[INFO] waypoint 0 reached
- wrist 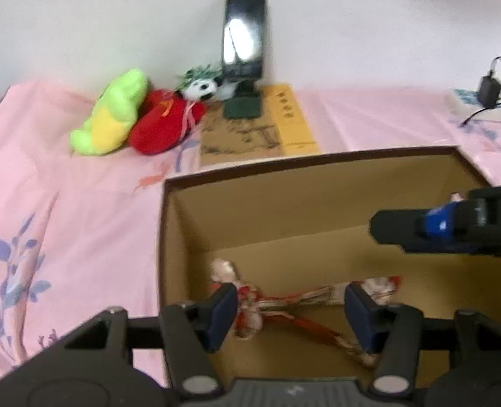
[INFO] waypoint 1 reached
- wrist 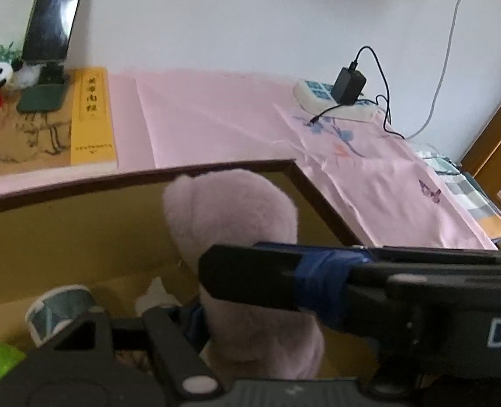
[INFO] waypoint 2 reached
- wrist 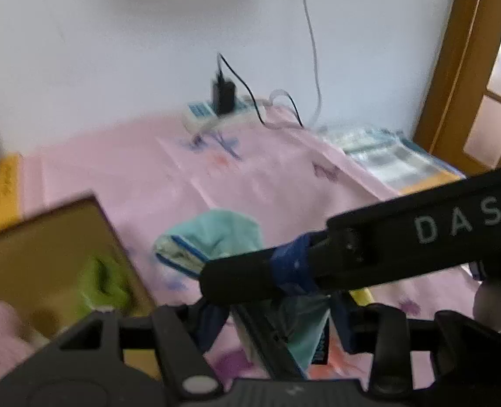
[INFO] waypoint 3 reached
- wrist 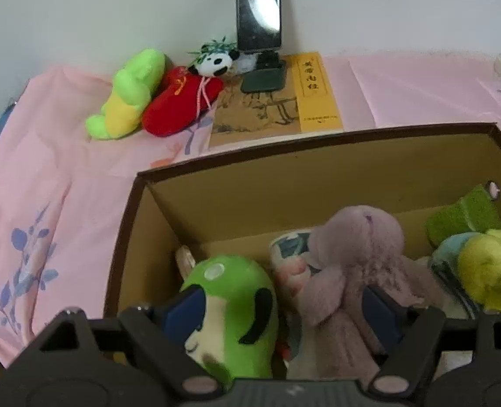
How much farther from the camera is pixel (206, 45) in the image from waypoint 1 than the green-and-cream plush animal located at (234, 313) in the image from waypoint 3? 324 mm
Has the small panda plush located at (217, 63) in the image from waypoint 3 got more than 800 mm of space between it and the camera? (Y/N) N
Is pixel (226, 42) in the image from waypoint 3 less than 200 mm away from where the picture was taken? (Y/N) N
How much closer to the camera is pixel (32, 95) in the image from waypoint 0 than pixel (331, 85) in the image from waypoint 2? 405 mm
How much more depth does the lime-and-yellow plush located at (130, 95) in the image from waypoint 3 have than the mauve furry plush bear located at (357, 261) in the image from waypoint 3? 252 mm
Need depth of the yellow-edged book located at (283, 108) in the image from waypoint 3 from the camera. 447 mm
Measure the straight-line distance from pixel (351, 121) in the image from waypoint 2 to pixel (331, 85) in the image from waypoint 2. 210 mm
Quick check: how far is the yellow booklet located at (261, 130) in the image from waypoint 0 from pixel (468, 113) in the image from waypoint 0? 442 mm
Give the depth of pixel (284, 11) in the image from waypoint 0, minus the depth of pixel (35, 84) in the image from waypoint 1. 145 mm
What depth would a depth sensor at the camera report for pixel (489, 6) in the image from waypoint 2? 944 mm
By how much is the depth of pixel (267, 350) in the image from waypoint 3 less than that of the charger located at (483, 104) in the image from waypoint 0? 334 mm
